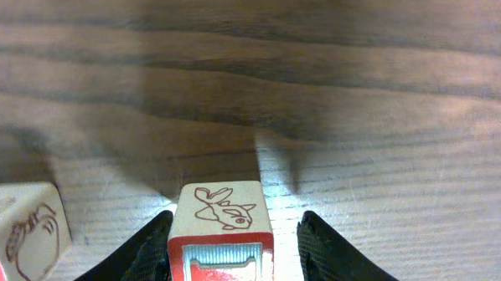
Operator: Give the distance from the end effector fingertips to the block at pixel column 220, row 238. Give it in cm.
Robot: approx. 2 cm
